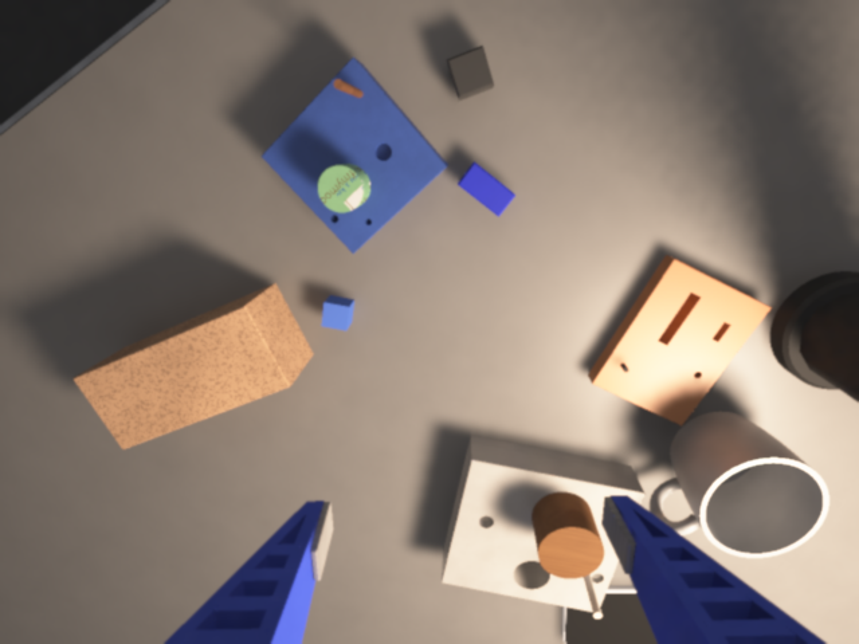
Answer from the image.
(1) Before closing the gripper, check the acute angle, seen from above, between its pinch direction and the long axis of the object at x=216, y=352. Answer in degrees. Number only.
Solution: 22
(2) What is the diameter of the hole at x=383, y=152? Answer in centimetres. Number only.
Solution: 1.1
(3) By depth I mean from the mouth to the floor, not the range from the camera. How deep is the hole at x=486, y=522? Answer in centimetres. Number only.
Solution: 0.9
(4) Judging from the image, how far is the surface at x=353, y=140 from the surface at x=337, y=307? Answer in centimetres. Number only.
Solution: 12.5
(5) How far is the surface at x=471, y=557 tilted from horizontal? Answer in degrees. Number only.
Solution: 0
